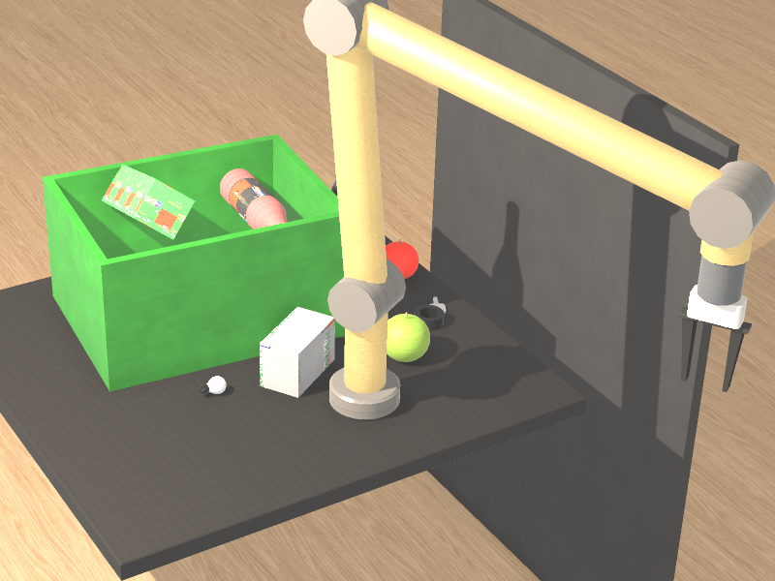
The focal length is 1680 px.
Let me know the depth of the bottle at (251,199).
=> 2.68 metres.
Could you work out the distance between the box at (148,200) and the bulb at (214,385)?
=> 0.29 metres.
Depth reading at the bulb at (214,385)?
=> 2.52 metres.
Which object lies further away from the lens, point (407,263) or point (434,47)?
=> Point (407,263).
